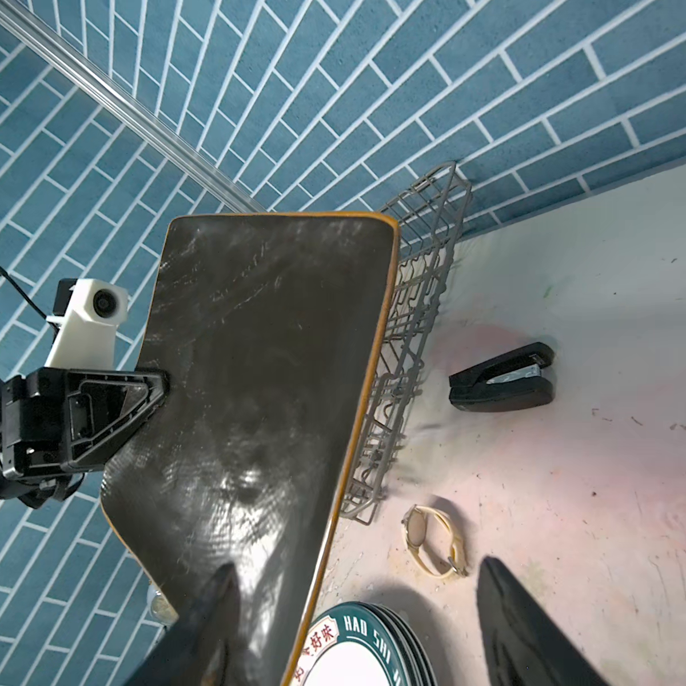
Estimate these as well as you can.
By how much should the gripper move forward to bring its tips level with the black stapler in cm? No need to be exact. 25 cm
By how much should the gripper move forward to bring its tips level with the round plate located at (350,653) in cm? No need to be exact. 13 cm
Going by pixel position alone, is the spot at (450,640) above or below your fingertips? below
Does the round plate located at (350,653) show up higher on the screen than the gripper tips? no
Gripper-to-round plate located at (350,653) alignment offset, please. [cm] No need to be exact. left by 0 cm, down by 28 cm
